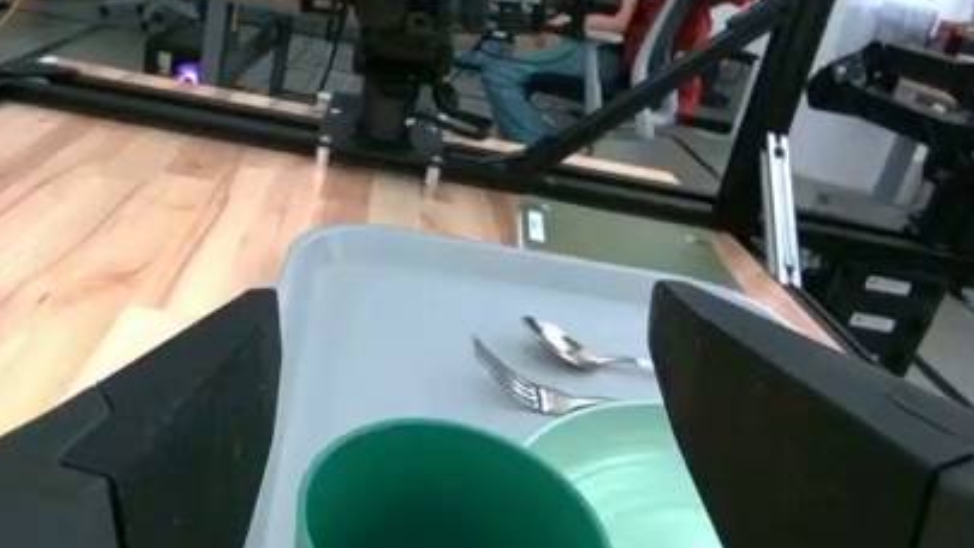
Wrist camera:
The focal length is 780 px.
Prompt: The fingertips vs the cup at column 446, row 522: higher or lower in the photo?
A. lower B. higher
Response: B

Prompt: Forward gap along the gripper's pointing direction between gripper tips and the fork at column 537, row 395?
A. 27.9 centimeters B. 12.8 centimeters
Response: A

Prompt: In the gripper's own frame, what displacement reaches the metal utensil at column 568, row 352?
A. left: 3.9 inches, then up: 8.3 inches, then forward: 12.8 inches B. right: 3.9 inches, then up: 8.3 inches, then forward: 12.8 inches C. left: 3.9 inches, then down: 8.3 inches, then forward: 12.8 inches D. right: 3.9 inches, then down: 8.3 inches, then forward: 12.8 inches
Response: D

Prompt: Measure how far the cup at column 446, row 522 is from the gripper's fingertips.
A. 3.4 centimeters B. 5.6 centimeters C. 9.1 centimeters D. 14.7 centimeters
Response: D

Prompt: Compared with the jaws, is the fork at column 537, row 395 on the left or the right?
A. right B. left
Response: A

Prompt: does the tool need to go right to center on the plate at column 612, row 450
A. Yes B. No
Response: A

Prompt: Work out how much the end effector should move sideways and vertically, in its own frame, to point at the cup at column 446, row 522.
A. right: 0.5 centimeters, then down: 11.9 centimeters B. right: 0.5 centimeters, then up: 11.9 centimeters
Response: A

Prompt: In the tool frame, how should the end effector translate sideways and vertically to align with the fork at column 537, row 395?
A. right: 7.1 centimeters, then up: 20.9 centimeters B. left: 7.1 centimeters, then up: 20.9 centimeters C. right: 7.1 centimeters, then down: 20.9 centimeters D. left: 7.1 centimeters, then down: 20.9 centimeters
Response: C

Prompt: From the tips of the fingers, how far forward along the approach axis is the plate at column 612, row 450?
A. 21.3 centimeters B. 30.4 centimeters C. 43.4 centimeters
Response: A

